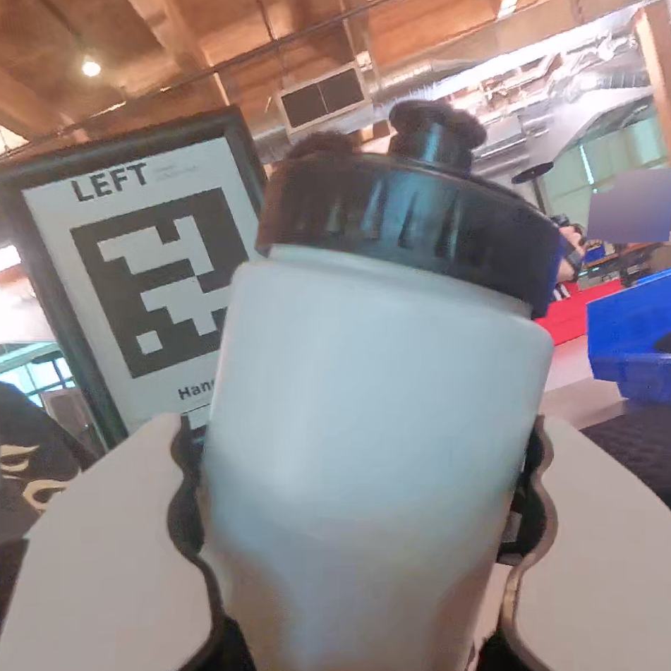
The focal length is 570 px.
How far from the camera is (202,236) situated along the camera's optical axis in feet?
1.995

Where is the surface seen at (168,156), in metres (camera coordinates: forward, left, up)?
(0.615, 0.163, 0.166)

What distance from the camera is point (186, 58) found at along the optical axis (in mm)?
4339

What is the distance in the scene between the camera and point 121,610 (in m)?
0.071

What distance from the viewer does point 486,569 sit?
111 millimetres

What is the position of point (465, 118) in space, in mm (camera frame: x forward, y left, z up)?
(111, -24, 37)

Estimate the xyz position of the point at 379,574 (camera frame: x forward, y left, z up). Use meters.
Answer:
(0.098, -0.008, -0.044)

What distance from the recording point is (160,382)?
57.5 cm

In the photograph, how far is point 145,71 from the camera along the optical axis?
4.966 m

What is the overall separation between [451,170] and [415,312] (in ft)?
0.080

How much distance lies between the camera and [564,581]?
0.243 feet

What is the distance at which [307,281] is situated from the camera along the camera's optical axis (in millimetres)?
99

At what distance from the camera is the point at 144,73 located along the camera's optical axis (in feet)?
16.349

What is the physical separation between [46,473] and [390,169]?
0.932 feet
